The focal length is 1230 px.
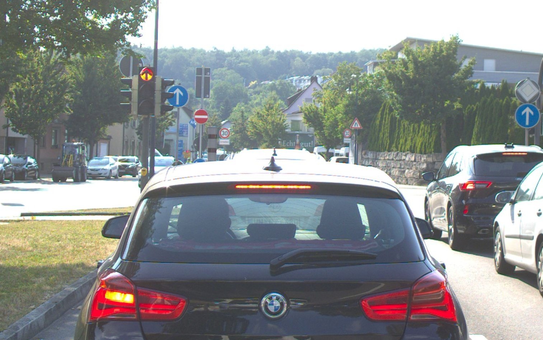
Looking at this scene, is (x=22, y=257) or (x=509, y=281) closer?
(x=509, y=281)

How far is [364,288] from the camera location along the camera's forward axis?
4.92 metres

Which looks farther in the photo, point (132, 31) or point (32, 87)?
point (32, 87)

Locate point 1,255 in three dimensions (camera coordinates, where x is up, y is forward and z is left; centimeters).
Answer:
(-112, 1611, 353)

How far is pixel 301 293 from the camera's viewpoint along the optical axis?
485 centimetres

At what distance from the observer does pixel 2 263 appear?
48.6ft

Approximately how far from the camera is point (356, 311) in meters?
4.92

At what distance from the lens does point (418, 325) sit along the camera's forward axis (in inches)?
196

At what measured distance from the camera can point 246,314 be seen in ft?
16.0

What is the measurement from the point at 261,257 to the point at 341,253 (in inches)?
14.7

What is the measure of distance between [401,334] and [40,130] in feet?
244

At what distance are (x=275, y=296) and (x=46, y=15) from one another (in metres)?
13.4

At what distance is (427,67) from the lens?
61.7 metres

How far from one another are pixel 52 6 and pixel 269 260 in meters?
12.0

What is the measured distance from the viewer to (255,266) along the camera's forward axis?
4.93 metres

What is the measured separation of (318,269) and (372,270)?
23 centimetres

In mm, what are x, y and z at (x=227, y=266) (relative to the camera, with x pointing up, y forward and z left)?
(-386, 4963, 177)

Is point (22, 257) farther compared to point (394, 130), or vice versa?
point (394, 130)

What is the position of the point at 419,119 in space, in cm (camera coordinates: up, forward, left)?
(258, 6247, -755)

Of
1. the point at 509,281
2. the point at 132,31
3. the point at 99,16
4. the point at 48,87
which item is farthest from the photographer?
the point at 48,87

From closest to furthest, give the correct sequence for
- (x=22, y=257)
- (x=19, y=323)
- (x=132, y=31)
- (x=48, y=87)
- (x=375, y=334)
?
(x=375, y=334) → (x=19, y=323) → (x=22, y=257) → (x=132, y=31) → (x=48, y=87)

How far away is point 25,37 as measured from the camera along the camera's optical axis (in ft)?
52.3

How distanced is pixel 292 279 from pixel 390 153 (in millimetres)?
73721
